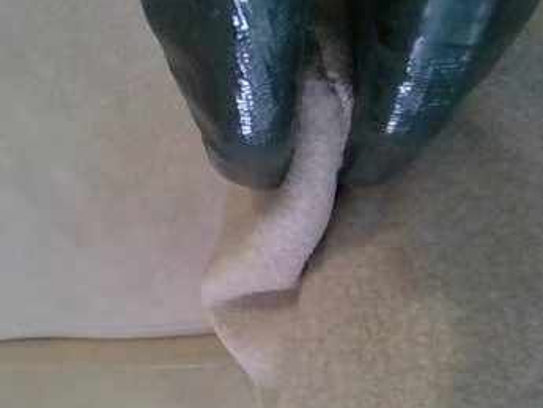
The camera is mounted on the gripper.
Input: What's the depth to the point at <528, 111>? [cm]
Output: 9.0 centimeters
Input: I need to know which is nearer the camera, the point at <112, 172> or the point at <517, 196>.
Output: The point at <517, 196>
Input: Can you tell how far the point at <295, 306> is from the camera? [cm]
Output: 9.8 centimeters
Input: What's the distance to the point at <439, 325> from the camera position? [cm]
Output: 9.0 centimeters
